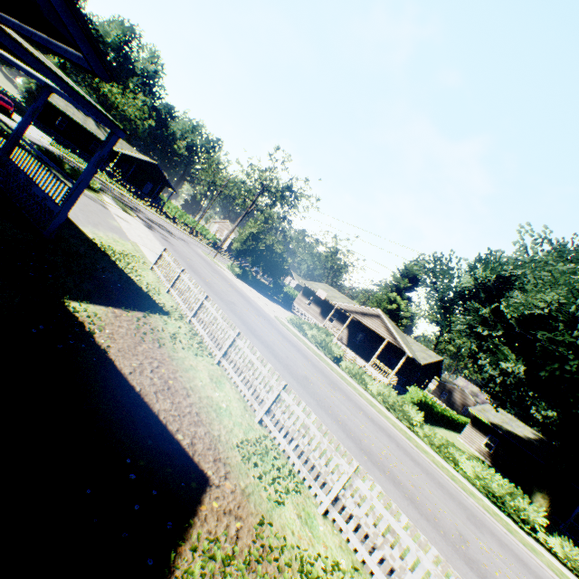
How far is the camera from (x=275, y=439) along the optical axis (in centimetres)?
723

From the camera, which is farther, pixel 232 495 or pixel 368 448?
pixel 368 448

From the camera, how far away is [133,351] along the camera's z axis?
6910 mm

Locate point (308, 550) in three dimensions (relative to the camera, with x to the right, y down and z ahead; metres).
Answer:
(0.33, 4.45, 4.93)

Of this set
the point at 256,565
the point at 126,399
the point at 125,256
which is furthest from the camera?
the point at 125,256

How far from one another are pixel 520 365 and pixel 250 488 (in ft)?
59.7

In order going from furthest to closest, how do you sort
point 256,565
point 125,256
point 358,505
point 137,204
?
point 137,204 → point 125,256 → point 358,505 → point 256,565

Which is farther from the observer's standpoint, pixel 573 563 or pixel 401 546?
pixel 573 563

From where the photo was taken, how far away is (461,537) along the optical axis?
9430mm

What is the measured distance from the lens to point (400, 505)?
8719 millimetres

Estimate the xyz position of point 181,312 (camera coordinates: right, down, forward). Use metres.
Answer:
(-4.30, 0.92, 11.51)

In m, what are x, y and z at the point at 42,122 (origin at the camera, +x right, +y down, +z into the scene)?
(-37.31, -25.26, 43.81)

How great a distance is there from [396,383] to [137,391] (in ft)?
101

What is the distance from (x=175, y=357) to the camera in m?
7.93

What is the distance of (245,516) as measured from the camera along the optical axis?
4.73 metres

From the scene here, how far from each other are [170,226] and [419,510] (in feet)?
133

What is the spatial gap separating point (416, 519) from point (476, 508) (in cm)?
769

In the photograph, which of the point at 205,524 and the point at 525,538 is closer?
the point at 205,524

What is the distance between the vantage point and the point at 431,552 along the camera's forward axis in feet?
16.0

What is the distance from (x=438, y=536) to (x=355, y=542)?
494 cm

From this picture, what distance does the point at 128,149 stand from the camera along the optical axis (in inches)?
2128

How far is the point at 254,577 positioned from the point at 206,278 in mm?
19596

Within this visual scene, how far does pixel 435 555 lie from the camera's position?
4832 millimetres
